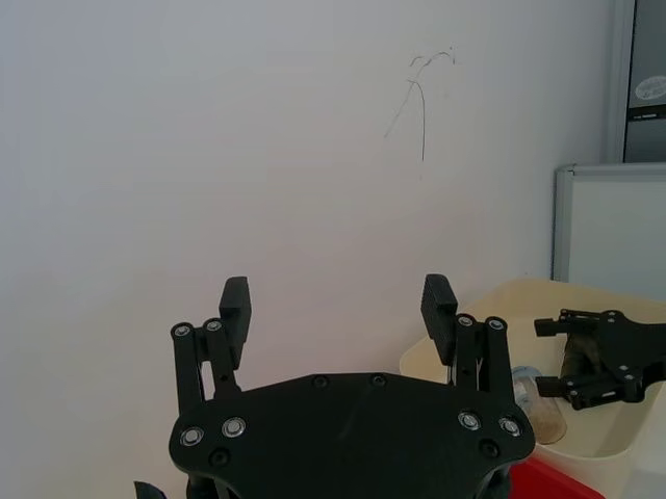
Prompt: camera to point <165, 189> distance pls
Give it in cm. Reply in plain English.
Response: About 37.6 centimetres from the camera.

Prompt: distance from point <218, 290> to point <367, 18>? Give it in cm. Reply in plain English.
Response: Looks like 36.6 centimetres.

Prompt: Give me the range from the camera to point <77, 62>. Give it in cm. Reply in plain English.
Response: Close to 31.9 centimetres.

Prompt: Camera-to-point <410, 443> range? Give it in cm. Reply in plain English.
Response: Close to 9.7 centimetres.

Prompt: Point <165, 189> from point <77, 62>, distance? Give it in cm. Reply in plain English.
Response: The distance is about 11.7 centimetres.

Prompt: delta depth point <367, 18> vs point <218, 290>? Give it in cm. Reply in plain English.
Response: Roughly 6.7 centimetres.

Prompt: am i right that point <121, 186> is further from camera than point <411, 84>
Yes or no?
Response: no

